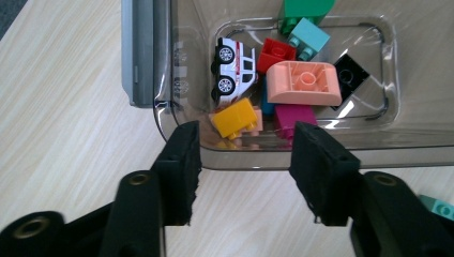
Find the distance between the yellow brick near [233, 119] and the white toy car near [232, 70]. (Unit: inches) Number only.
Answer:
1.7
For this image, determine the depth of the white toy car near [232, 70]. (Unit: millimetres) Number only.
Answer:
207
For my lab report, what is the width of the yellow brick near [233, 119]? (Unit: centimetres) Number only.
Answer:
2.4
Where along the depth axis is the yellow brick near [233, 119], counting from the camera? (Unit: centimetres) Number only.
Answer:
20.3
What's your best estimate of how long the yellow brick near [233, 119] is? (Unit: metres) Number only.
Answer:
0.036
